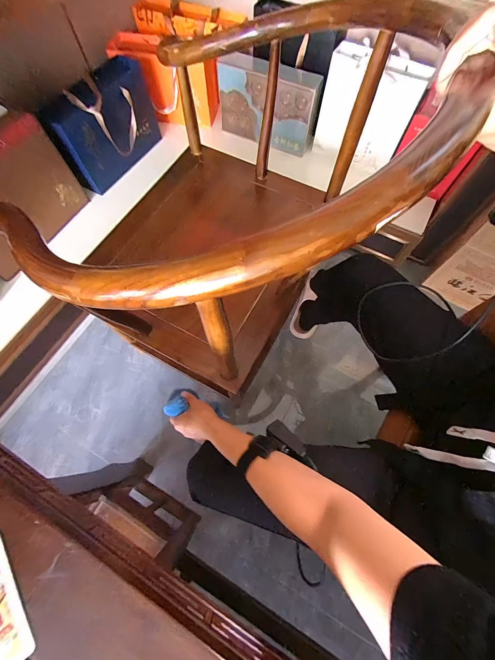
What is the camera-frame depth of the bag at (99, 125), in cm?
98.5
